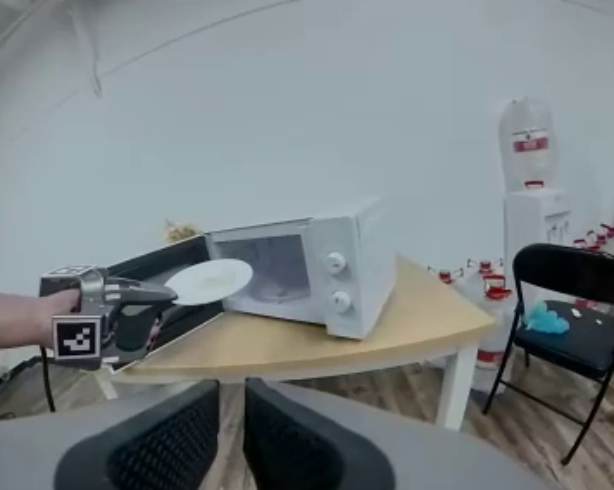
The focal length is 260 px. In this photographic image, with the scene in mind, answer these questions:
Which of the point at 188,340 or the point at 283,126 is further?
the point at 283,126

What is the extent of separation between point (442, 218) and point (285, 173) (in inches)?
34.82

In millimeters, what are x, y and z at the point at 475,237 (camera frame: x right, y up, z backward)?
(962, 45, -1449)

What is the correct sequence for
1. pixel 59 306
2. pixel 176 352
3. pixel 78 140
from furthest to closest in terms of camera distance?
1. pixel 78 140
2. pixel 176 352
3. pixel 59 306

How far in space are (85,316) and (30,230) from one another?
226.2cm

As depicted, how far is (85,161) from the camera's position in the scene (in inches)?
50.46

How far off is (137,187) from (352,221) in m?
1.44

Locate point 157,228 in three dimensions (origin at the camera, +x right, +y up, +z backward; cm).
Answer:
(-88.6, 10.4, -138.6)

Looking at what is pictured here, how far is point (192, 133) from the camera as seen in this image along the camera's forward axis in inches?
51.32

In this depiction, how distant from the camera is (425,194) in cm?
140.5

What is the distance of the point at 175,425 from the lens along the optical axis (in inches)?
2.66

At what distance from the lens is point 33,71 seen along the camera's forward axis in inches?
43.21

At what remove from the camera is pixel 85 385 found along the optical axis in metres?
1.35

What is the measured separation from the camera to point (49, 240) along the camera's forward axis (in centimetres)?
135.9

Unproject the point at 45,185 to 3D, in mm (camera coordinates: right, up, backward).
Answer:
(-1893, 474, -1285)

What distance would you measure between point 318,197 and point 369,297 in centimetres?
94.9

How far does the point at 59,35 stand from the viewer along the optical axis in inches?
42.01

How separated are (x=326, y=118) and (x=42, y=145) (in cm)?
204.0

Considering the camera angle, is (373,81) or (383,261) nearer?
(383,261)

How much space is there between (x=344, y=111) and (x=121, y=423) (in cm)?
149.7

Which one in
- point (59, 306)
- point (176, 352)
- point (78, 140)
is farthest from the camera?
point (78, 140)

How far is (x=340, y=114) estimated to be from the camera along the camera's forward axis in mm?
1324

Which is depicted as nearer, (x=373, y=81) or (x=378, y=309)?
(x=378, y=309)
